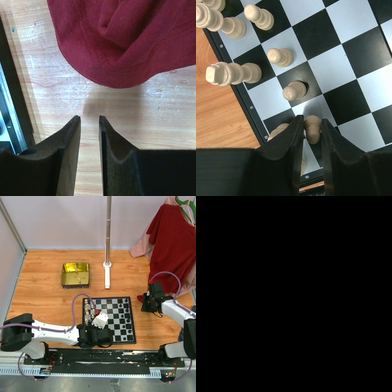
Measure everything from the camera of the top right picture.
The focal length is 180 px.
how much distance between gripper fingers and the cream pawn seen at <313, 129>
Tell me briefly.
The distance separating the cream pawn seen at <313, 129> from the fingertips is 1.8 cm.
